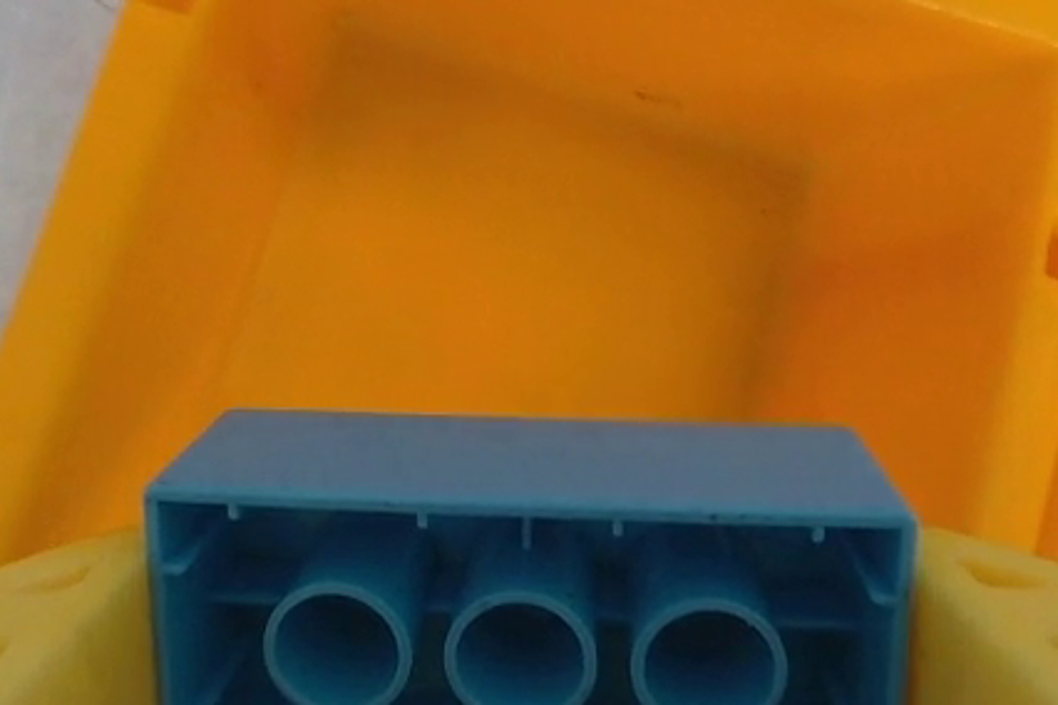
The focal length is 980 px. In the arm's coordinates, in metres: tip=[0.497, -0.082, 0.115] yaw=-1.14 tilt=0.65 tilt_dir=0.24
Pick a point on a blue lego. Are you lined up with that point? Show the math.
Blue lego: pixel (527, 597)
Spot straight below the gripper: (525, 580)
Offset right in the picture ~ -0.003 m
Offset up in the picture ~ 0.001 m
Picture right, in the arm's axes = (cos(yaw), sin(yaw)) = (cos(-1.14), sin(-1.14)) = (0.418, -0.909)
Picture up, in the arm's axes = (-sin(yaw), cos(yaw)) = (0.909, 0.418)
Move = offset right * picture right + offset up * picture up = -0.003 * (0.418, -0.909) + 0.001 * (0.909, 0.418) = (0.000, 0.003) m
New position = tip + move = (0.497, -0.082) + (0.000, 0.003) = (0.497, -0.079) m
Length of the move = sqrt(0.000**2 + 0.003**2) = 0.003 m
Lined up (within 0.02 m)? 0.003 < 0.02, so yes
